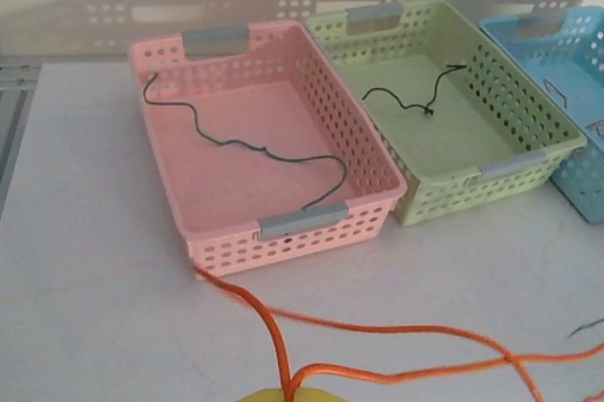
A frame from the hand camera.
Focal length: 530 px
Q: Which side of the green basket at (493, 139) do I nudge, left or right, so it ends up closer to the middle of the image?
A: right
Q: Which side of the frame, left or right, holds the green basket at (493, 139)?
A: right
